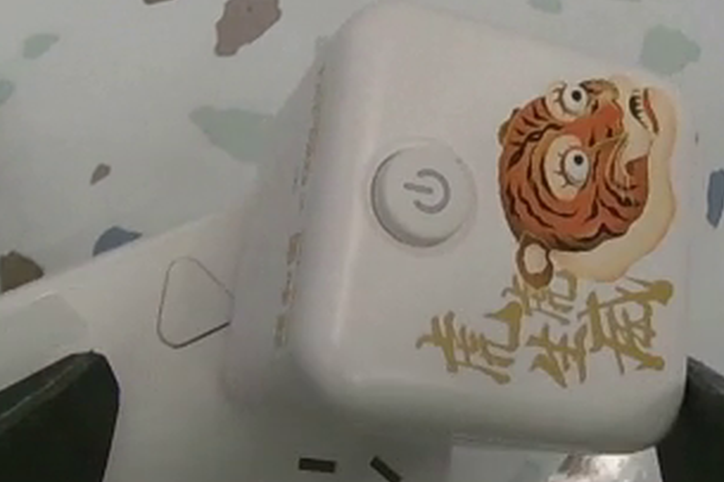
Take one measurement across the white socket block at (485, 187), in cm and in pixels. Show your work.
Real span ~ 5.5 cm
Endpoints: (440, 436), (514, 34)
Span in pixels = sqrt((514 - 440)**2 + (436 - 34)**2) = 409 px
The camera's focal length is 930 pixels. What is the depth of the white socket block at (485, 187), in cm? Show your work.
Depth = focal length * real span / span in pixels = 930 * 5.5 / 409 = 12.5 cm
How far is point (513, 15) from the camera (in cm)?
24.6
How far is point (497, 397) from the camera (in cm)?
11.3
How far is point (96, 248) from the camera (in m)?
0.202
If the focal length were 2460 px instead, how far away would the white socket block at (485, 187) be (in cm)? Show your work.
Depth = focal length * real span / span in pixels = 2460 * 5.5 / 409 = 33.1 cm
